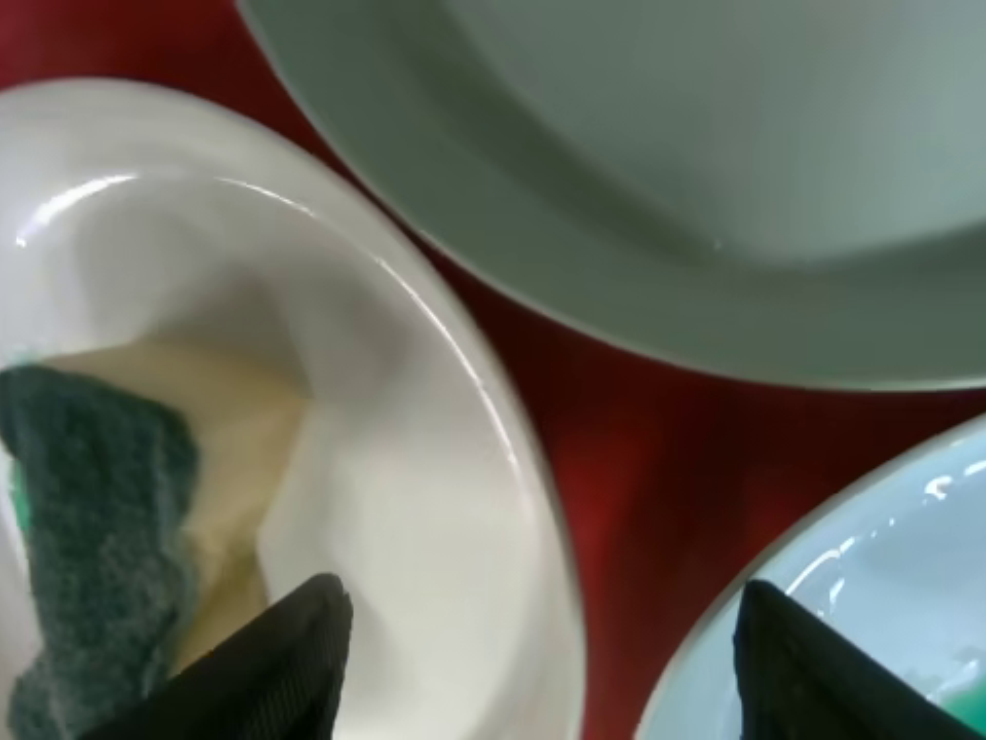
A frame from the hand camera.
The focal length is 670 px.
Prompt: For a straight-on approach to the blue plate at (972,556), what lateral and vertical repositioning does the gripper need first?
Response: Needs 0.069 m to the right and 0.001 m up to point at the blue plate at (972,556).

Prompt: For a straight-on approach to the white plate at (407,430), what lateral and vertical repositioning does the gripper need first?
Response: Needs 0.026 m to the left and 0.005 m up to point at the white plate at (407,430).

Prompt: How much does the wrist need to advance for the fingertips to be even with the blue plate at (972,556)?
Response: It's 0.011 m.

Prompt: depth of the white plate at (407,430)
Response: 0.133 m or so.

